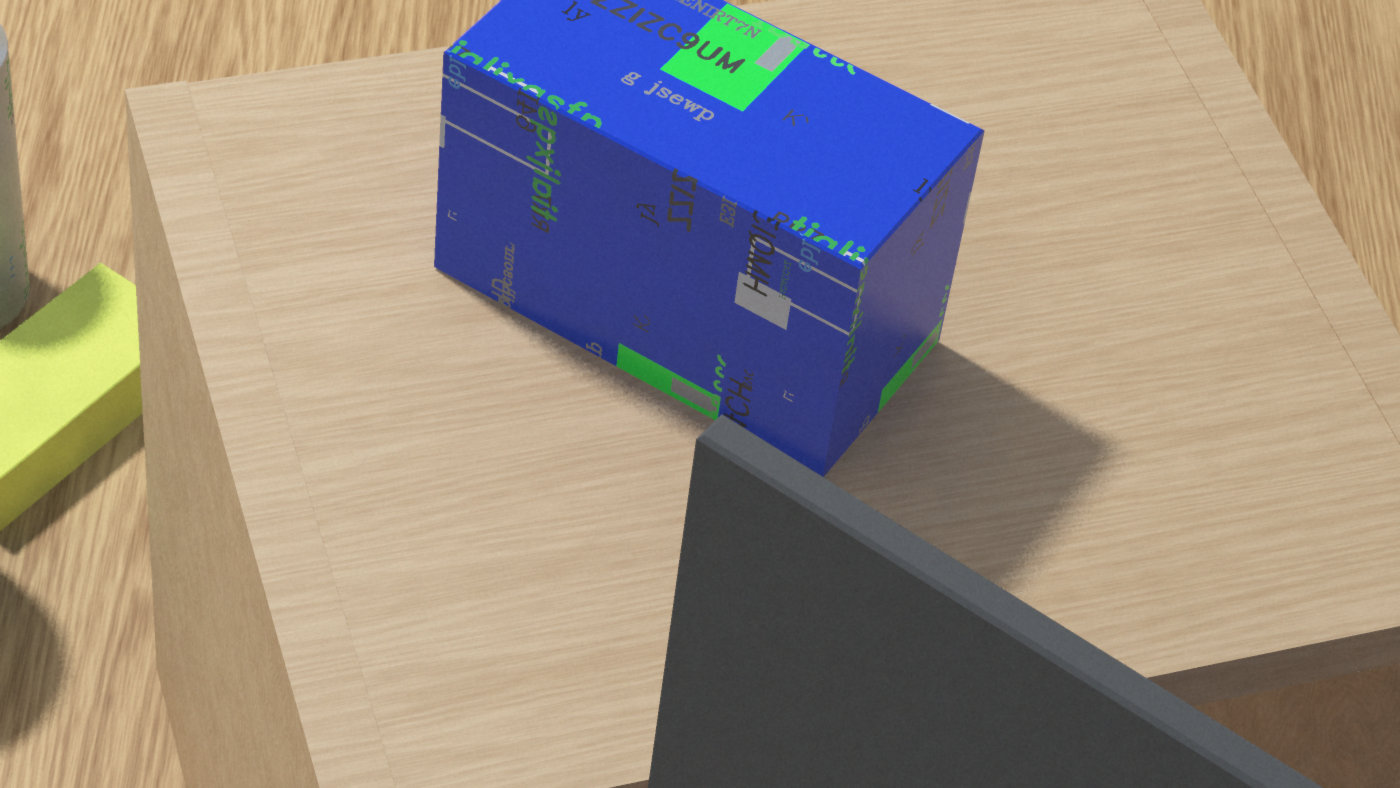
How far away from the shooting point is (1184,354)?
0.909m

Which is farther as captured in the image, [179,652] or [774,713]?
[179,652]

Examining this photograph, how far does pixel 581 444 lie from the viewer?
2.844 feet

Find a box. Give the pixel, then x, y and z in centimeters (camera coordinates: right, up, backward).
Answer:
(704, 206), at (0.1, 4.7, -82.4)

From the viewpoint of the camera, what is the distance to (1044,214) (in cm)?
94.1

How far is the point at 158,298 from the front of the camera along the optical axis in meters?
0.947

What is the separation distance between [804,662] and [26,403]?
0.629m

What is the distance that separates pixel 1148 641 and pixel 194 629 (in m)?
0.317

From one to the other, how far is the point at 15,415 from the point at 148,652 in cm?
10.4

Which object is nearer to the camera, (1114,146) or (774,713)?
(774,713)

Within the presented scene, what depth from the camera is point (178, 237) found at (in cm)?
90.3

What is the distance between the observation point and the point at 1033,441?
0.882 metres

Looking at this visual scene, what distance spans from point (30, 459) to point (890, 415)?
412mm

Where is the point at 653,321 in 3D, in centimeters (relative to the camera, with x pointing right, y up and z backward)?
(-1.2, 1.9, -86.4)

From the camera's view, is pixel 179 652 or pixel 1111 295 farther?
pixel 179 652

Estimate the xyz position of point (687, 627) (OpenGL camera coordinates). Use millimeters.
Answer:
(-2, -46, -636)

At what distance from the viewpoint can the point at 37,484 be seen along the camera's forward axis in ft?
3.892

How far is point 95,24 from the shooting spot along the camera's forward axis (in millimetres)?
1364
